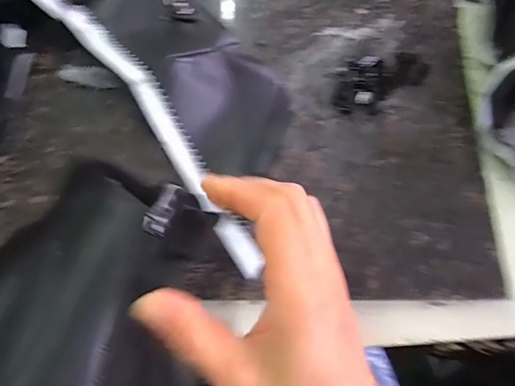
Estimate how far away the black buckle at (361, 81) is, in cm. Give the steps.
Edge pixels: (368, 55), (368, 113)
True size ≈ 6.0 cm
Size in the image = 113 − 55 = 58 px
Focal length ≈ 410 px
Distance = focal length × true size ÷ size in the image = 410 × 6.0 ÷ 58 = 42.4 cm
